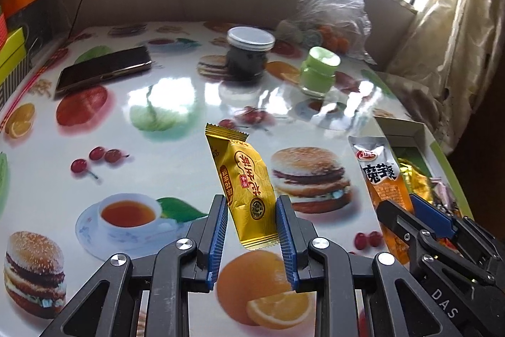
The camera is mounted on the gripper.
Question: Say the phone is blown rightward. Does it drift toward the edge or the middle of the image?
Answer: The middle

Question: Suppose you list the objects from nearest to farthest relative to the camera. Is the phone listed earlier than the gold snack packet at column 242, row 169?
Answer: No

Question: Leaving out the nearer of the phone and the gold snack packet at column 242, row 169 to the camera, is the gold snack packet at column 242, row 169 the one left?
Answer: No

Question: Suppose a light puff of air blows the gold snack packet at column 242, row 169 slightly toward the camera's left. Do the gold snack packet at column 242, row 169 and the phone end up closer together or further apart?
Answer: Closer together

